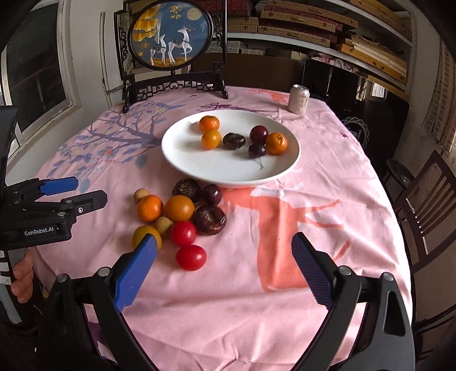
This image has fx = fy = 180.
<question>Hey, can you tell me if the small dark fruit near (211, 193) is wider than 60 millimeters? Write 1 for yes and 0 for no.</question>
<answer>0</answer>
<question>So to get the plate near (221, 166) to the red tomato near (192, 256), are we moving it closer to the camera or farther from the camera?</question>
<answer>closer</answer>
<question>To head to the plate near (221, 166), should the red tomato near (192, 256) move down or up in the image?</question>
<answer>up</answer>
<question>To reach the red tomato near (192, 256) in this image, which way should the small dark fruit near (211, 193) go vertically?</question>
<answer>down</answer>
